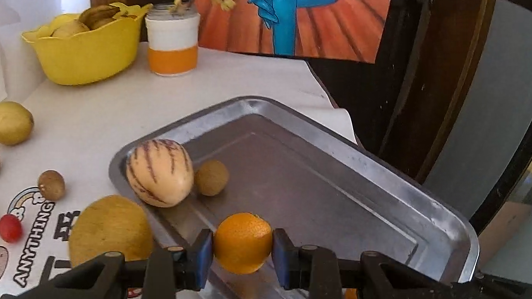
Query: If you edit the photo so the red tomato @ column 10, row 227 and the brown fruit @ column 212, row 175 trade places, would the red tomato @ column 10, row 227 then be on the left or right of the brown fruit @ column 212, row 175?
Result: right
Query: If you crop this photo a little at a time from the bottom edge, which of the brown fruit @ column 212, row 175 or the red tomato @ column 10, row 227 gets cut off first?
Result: the red tomato
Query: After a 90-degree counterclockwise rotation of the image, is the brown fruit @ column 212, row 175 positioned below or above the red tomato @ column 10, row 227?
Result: above
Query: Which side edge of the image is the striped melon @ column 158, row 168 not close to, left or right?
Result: right
